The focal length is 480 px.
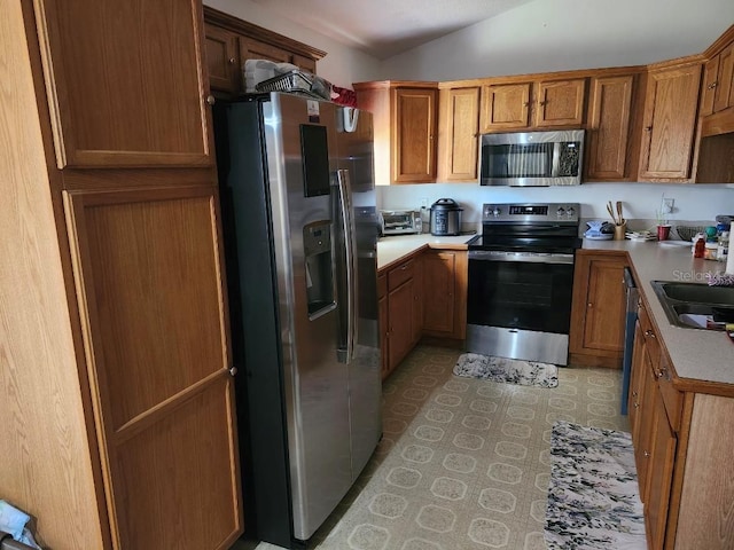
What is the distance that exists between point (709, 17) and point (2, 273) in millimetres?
4392

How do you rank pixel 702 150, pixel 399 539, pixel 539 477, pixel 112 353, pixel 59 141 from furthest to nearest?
pixel 702 150
pixel 539 477
pixel 399 539
pixel 112 353
pixel 59 141

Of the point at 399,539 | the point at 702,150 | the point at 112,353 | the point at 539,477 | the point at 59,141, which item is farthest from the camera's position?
the point at 702,150

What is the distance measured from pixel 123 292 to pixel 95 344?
0.49 ft

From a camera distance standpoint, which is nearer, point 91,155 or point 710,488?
point 91,155

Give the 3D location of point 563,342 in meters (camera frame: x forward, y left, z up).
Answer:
(3.62, -1.47, -0.50)

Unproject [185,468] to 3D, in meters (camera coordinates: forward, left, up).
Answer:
(1.55, 0.58, -0.62)

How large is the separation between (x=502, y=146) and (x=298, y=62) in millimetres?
1876

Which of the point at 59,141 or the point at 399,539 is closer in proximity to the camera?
the point at 59,141

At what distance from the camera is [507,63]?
13.0 ft

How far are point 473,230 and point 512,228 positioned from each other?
35 cm

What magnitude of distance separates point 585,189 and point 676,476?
2.95 meters

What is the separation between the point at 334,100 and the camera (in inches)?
139

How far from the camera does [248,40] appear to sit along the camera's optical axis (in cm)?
213

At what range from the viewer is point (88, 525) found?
1.28 meters

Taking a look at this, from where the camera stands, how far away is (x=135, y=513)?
1366 mm

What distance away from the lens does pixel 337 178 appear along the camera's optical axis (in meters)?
1.95

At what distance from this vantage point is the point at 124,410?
1.31m

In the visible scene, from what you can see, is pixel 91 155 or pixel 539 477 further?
pixel 539 477

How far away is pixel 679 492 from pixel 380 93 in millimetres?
3291

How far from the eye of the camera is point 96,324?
1194 mm

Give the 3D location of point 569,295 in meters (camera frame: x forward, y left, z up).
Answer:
(3.53, -1.48, -0.15)

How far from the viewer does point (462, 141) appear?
13.0 feet
